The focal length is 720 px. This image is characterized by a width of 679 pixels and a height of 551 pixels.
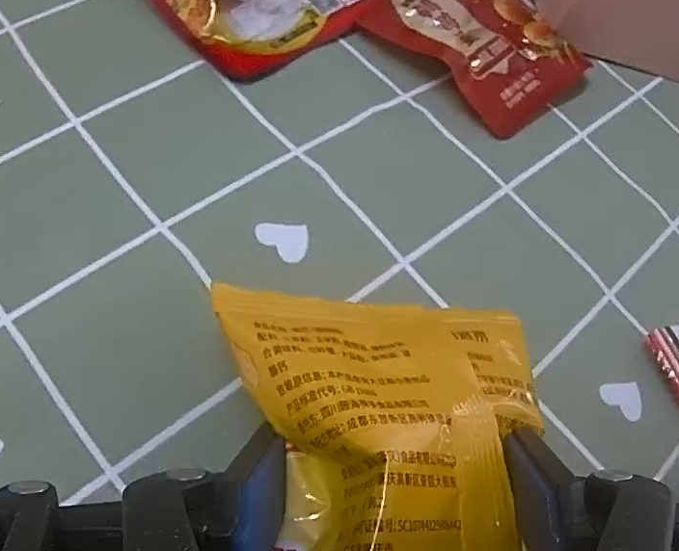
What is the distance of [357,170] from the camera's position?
22.1 centimetres

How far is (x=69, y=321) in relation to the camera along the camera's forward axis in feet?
0.573

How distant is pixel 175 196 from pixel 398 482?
0.112 meters

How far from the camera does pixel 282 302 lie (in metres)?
0.157

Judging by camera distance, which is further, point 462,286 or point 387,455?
point 462,286

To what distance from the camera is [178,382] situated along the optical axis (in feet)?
0.570

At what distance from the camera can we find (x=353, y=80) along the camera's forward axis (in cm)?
24.3

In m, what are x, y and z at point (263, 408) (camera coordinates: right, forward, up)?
(-0.015, 0.141, -0.026)

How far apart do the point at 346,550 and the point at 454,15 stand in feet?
0.654

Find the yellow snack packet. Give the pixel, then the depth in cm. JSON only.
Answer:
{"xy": [382, 406], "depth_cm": 13.6}

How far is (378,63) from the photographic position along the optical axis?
25.1 centimetres

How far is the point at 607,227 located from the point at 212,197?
0.131m

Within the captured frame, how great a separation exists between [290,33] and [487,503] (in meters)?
0.180

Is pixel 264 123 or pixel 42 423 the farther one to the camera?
pixel 264 123

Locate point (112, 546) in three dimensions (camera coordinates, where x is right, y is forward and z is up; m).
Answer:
(-0.031, 0.090, -0.037)

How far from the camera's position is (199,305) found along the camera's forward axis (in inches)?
7.31

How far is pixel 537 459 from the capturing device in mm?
118

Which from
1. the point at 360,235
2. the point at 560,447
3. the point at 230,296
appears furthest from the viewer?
the point at 360,235
